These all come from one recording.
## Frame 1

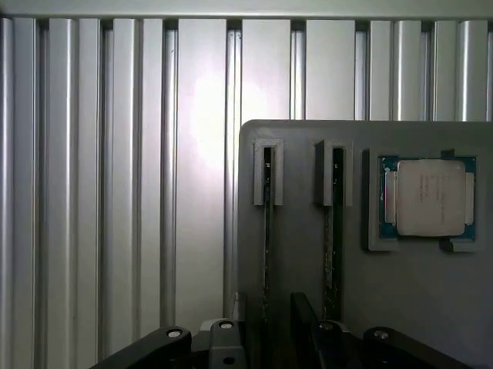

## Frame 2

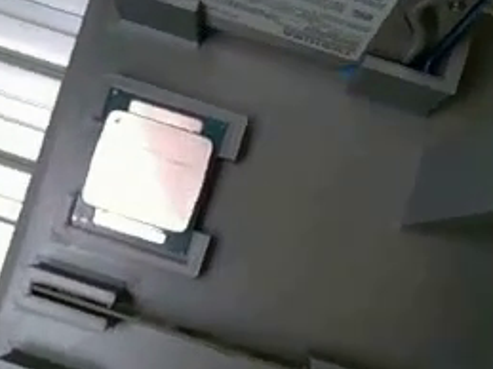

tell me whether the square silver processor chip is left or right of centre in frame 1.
Right
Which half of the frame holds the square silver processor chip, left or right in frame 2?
Left
